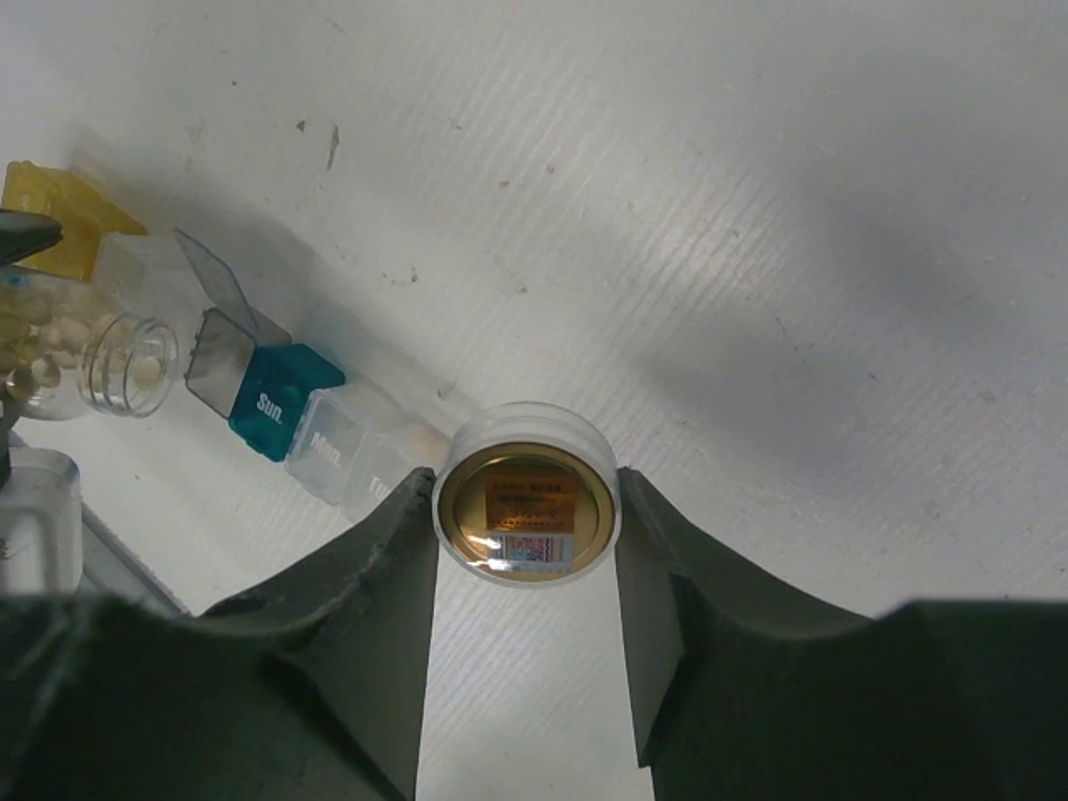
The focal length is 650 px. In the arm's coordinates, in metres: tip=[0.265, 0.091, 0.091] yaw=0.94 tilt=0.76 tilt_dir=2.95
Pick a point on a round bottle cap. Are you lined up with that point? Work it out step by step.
Round bottle cap: at (526, 484)
Going straight down, the gripper lands at: (530, 482)
Gap right in the image ≈ 0.006 m
Gap up in the image ≈ 0.006 m
Image right, in the arm's axes = (cos(yaw), sin(yaw)) = (cos(0.94), sin(0.94)) = (0.590, 0.808)
Image up, in the arm's axes = (-sin(yaw), cos(yaw)) = (-0.808, 0.590)
Move = gap right × image right + gap up × image up = 0.006 × (0.590, 0.808) + 0.006 × (-0.808, 0.590) = (-0.001, 0.008) m
Goal = tip + move = (0.265, 0.091) + (-0.001, 0.008) = (0.264, 0.099) m
Length of the move = √((-0.001)² + 0.008²) = 0.008 m
Lined up (within 0.02 m)? 0.008 < 0.02, so yes
